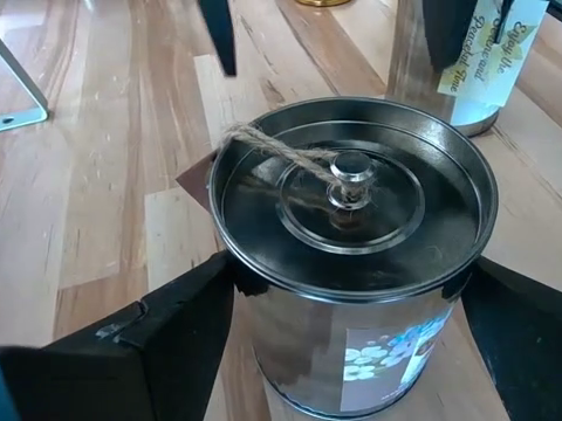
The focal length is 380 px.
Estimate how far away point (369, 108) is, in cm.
12.5
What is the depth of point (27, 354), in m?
0.037
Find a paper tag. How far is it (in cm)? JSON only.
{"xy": [480, 77], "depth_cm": 19.7}
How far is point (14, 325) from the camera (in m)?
0.178
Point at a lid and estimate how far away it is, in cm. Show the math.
Pixel: (361, 240)
Endpoints: (210, 199), (495, 199)
Size in pixels = 495 - 210 = 285 px
Physical size: about 7.5 cm
Depth = focal length * physical size / size in pixels = 380 * 7.5 / 285 = 10.0 cm
